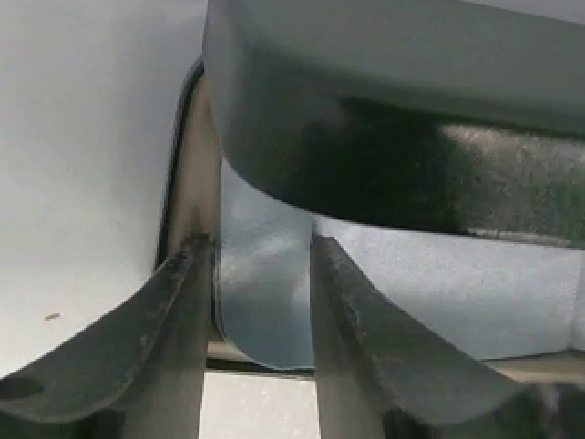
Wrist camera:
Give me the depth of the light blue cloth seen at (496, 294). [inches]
Around 7 in
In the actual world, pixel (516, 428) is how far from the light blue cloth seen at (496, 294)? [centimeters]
Around 14 cm
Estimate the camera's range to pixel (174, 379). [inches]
Around 4 in
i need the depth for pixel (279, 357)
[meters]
Around 0.16 m
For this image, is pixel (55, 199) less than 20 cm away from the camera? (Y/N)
Y
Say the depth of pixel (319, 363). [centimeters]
Around 12 cm
